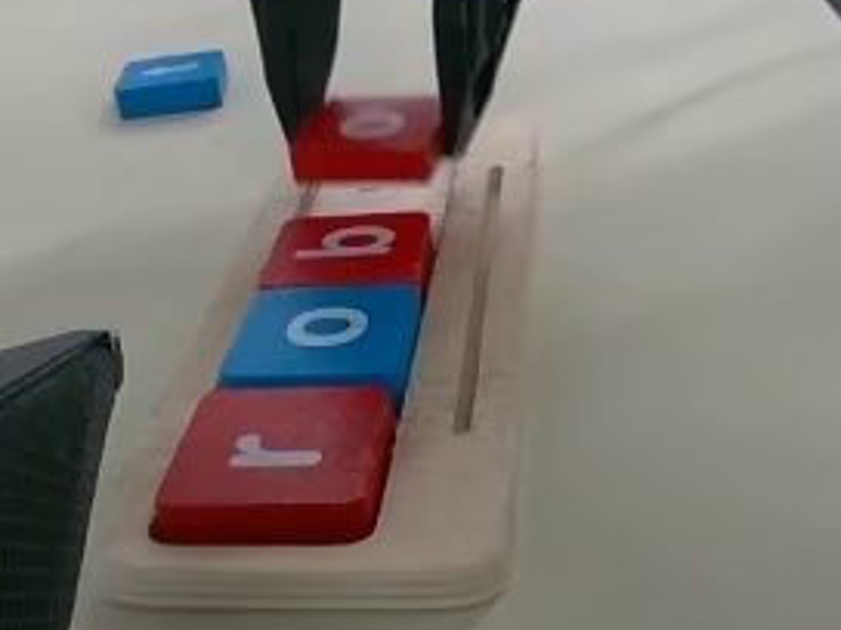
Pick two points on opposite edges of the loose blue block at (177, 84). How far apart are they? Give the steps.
Physical size: about 3.3 cm
Edges: (117, 91), (224, 80)
Size in pixels = sqrt((224 - 117)^2 + (91 - 80)^2) = 108 px
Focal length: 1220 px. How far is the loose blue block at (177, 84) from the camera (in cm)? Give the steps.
Distance = focal length * physical size / size in pixels = 1220 * 3.3 / 108 = 37.3 cm
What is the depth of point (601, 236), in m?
0.252
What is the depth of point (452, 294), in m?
0.228
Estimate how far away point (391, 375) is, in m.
0.196
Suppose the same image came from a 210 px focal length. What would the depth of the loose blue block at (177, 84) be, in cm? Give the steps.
Distance = focal length * physical size / size in pixels = 210 * 3.3 / 108 = 6.4 cm
